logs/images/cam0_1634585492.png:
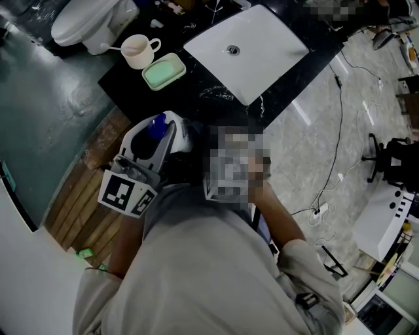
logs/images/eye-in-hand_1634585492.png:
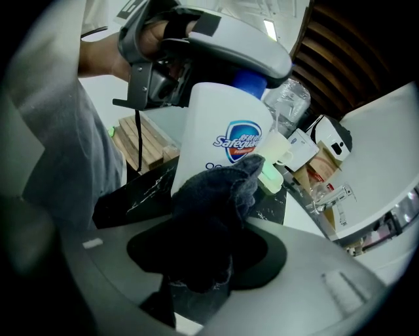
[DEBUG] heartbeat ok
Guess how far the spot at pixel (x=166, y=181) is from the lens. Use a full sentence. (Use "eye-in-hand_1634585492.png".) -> The spot at pixel (x=166, y=181) sits 0.163 m from the camera.
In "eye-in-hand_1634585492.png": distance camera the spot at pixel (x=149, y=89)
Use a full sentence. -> The spot at pixel (x=149, y=89) appears at a camera distance of 0.076 m.
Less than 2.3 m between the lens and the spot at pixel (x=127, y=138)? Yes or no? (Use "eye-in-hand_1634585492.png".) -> Yes
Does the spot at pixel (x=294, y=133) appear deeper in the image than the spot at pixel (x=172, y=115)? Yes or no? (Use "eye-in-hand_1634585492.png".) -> No
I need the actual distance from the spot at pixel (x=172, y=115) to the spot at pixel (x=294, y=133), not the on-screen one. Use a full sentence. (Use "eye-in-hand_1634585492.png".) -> The spot at pixel (x=172, y=115) and the spot at pixel (x=294, y=133) sit about 1.491 m from each other.
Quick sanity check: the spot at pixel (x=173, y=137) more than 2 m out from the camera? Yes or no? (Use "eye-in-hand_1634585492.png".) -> No
